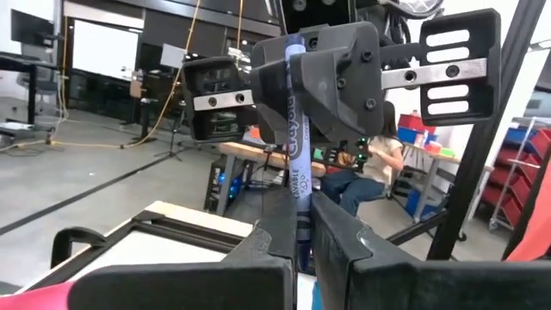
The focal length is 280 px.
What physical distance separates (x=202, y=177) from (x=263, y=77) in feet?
11.45

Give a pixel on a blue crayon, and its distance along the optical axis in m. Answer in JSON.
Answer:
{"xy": [298, 159], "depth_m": 0.106}

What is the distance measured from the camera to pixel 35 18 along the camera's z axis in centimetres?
275.4

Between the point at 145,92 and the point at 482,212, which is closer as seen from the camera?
the point at 145,92

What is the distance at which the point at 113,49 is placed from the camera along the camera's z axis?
3.75 m

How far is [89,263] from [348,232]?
2.032ft

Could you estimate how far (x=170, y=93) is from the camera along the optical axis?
3.78m

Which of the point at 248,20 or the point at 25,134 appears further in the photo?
the point at 248,20

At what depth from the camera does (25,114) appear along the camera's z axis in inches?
132.47

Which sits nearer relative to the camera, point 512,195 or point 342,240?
point 342,240

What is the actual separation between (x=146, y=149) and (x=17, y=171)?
165.6cm

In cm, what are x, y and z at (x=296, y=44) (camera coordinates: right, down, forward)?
(0.8, -5.1, 12.4)

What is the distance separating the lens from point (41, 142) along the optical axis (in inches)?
124.68

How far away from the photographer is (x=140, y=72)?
3.67 metres

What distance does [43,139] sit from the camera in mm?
3156

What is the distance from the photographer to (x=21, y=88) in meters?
3.34

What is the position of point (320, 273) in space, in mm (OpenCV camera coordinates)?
(13, 34, 82)

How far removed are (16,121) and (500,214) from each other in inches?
252.61
